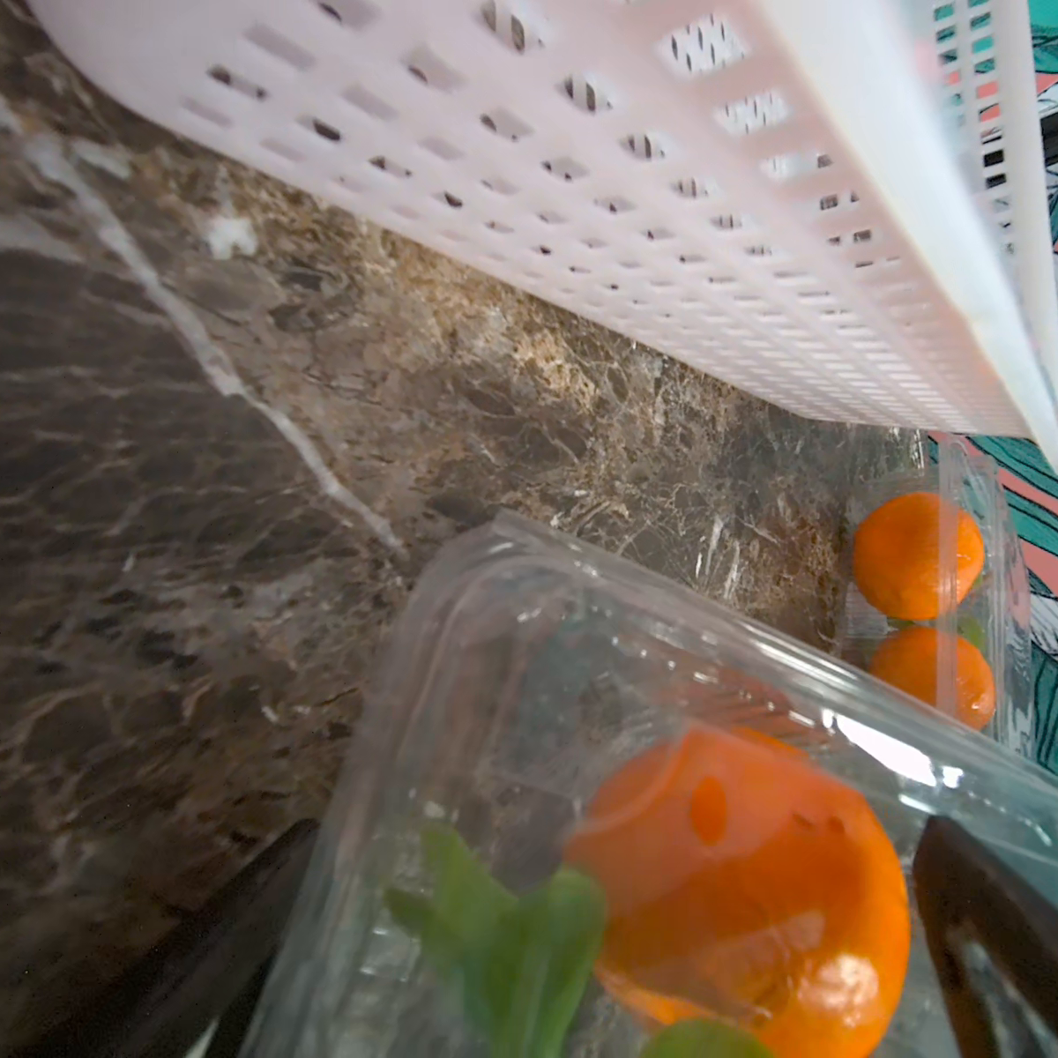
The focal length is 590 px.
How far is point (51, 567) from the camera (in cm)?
8.3
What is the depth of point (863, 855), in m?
0.106
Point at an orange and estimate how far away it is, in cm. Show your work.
Position in the image: (899, 563)
Edges: (883, 612), (946, 501)
Apparent span = sqrt((946 - 883)^2 + (612 - 501)^2) = 128 px
Real span ≈ 6.1 cm
Distance from the camera = focal length * real span / apparent span = 590 * 6.1 / 128 = 28.1 cm
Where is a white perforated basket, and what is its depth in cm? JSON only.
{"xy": [758, 178], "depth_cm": 7.6}
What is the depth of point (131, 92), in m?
0.084
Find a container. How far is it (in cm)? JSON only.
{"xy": [987, 607], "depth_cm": 30.6}
